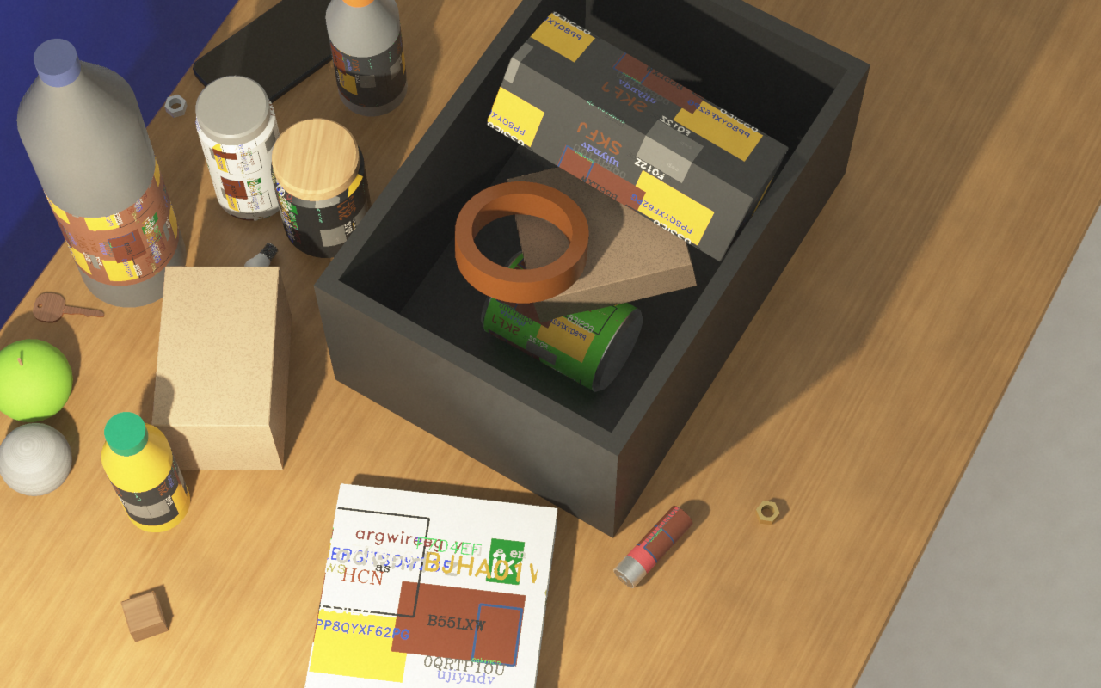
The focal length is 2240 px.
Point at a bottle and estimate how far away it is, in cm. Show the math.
Pixel: (144, 473)
Edges: (113, 486), (173, 456)
Size in the image = √((173 - 113)² + (486 - 456)²) = 67 px
True size ≈ 4.9 cm
Distance from the camera = focal length · true size / size in the image = 2240 · 4.9 / 67 = 163.8 cm
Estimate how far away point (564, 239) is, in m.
1.72
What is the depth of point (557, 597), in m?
1.72
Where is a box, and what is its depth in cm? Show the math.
Pixel: (224, 367)
Edges: (215, 469), (228, 266)
Size in the image = √((228 - 215)² + (469 - 266)²) = 203 px
True size ≈ 15.9 cm
Distance from the camera = focal length · true size / size in the image = 2240 · 15.9 / 203 = 175.4 cm
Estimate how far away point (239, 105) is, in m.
1.75
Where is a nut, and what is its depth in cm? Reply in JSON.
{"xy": [174, 101], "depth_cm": 190.3}
